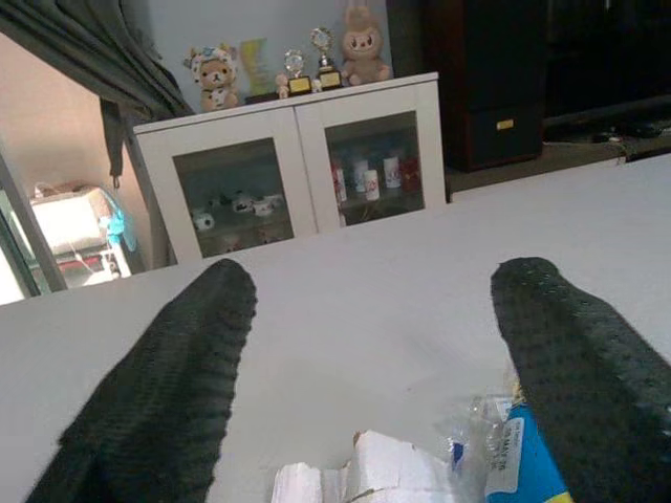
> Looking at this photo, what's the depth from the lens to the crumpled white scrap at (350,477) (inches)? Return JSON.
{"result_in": 8.6}
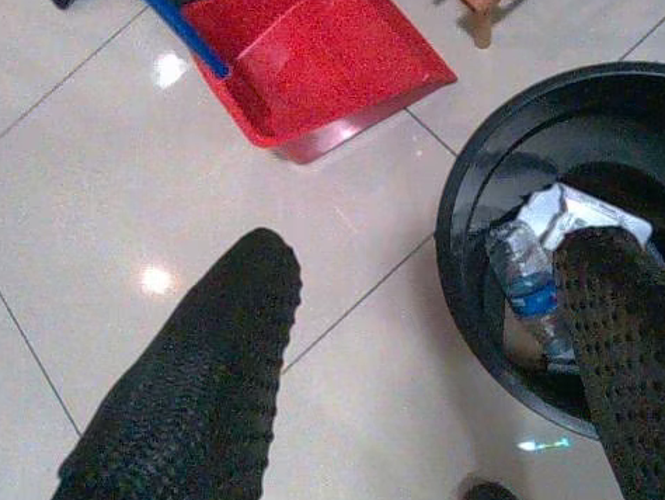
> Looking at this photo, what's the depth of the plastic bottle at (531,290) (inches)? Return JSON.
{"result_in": 23.4}
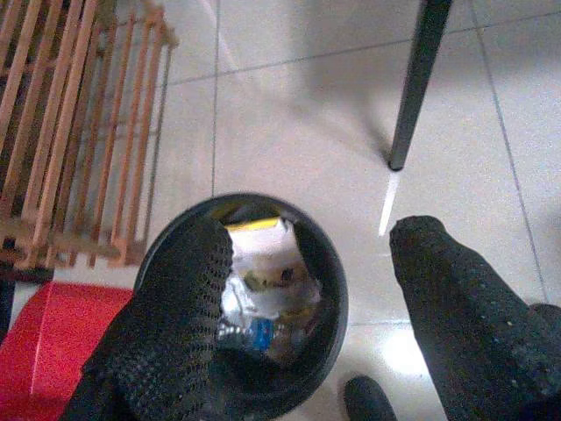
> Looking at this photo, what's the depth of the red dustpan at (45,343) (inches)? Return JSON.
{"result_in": 25.6}
